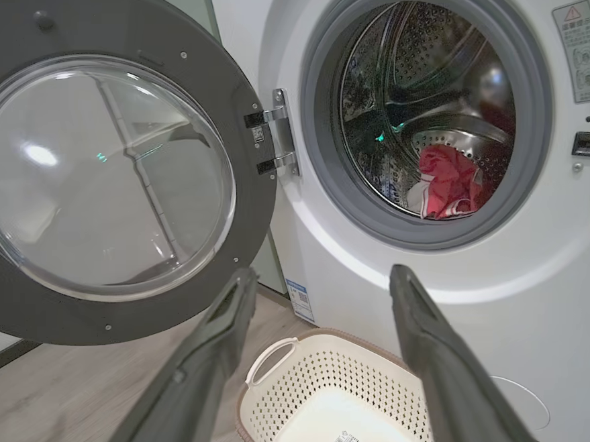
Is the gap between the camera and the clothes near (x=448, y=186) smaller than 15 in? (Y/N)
N
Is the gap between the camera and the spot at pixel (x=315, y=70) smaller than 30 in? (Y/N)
Y
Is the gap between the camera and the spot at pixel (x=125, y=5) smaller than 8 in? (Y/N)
N
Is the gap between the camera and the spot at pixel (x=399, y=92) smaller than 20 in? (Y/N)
N
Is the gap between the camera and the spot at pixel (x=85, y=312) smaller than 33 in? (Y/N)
Y
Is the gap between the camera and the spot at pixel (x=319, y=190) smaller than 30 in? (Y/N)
Y
